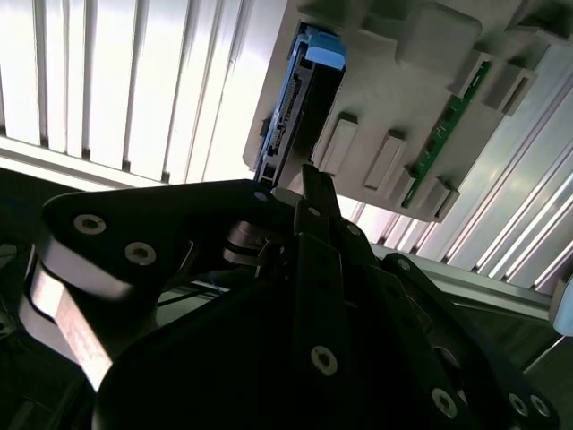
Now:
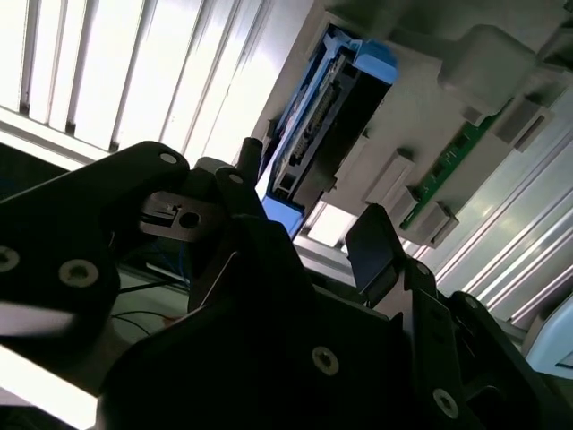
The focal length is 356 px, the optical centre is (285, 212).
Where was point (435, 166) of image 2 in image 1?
[428, 141]
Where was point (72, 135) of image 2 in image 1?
[88, 160]
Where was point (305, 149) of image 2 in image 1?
[280, 139]
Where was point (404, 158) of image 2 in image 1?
[395, 138]
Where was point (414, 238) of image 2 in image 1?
[418, 215]
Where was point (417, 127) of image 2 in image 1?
[405, 106]
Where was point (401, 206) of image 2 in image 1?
[401, 185]
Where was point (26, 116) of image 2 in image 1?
[47, 147]
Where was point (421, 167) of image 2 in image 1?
[415, 144]
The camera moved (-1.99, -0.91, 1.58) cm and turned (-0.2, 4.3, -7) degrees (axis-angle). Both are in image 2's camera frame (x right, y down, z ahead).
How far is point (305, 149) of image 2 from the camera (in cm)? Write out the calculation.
Same point in image 1: (280, 139)
Lens distortion: small
Corrected for the turn = (280, 139) rotated by (0.2, -4.3, 7) degrees = (262, 136)
Shift in x = 262 - 305 = -43 px
Pixels from centre = 262 - 285 = -23 px
Depth = (focal length * move right - pixels from centre * move ahead) / shift = (356 * (-1.99) - (-23) * 1.58) / (-43) = (-708.44 - (-36.34)) / (-43) = -672.1 / (-43) = 15.6 cm
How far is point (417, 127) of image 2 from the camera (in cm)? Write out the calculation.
Same point in image 1: (405, 106)
Lens distortion: small
Corrected for the turn = (405, 106) rotated by (0.2, -4.3, 7) degrees = (388, 121)
Shift in x = 388 - 417 = -29 px
Pixels from centre = 388 - 285 = 103 px
Depth = (focal length * move right - pixels from centre * move ahead) / shift = (356 * (-1.99) - 103 * 1.58) / (-29) = (-708.44 - 162.74) / (-29) = -871.18 / (-29) = 30.0 cm
